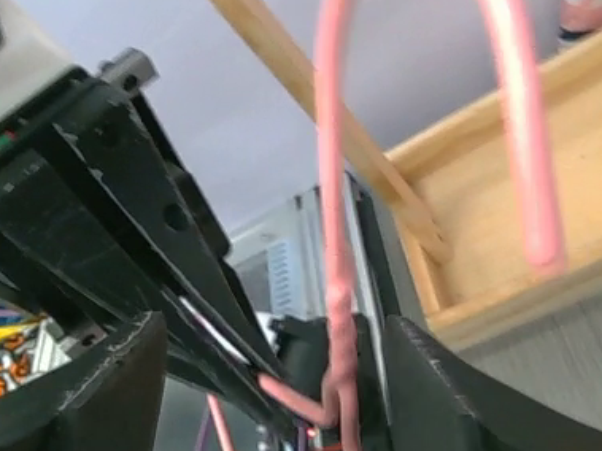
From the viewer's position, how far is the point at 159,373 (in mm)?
135

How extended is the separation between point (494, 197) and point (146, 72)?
511 millimetres

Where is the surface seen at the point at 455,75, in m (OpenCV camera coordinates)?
(0.173, -0.168, 0.710)

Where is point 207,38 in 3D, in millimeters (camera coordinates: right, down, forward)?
(-97, -193, 649)

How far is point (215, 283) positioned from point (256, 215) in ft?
2.150

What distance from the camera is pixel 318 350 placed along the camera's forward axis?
507mm

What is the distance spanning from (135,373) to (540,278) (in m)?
0.468

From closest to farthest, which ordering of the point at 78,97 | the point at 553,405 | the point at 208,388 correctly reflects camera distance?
the point at 78,97 < the point at 208,388 < the point at 553,405

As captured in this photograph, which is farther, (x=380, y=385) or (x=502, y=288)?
(x=380, y=385)

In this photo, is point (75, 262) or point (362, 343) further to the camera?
point (362, 343)

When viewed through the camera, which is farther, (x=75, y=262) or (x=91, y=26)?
(x=91, y=26)

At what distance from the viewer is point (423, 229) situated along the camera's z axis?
60.7 centimetres

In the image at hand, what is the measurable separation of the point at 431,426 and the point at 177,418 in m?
0.678

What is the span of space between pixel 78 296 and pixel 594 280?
45.3 centimetres

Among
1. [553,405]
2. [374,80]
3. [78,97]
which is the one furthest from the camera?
[374,80]

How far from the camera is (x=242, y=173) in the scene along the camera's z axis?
2.612 ft

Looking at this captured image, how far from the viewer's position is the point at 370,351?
634 millimetres

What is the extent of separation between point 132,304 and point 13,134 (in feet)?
0.201

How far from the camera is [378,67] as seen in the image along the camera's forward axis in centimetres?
69.5

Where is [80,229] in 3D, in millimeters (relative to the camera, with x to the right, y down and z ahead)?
(-65, 1, 182)

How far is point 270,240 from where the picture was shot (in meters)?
0.812

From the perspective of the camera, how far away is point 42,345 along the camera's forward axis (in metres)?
1.052

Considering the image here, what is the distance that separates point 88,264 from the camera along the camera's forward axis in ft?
0.605
